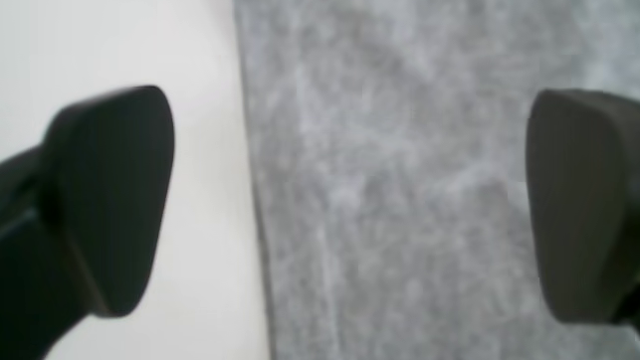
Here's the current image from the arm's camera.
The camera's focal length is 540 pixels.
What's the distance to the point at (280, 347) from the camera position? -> 17.9 centimeters
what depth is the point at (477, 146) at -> 17.3 centimeters
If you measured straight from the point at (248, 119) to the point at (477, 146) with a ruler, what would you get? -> 7.8 centimeters
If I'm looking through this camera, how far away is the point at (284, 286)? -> 18.1 centimeters
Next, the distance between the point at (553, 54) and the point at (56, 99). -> 17.5 centimeters
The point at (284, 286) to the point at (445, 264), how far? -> 5.3 centimeters
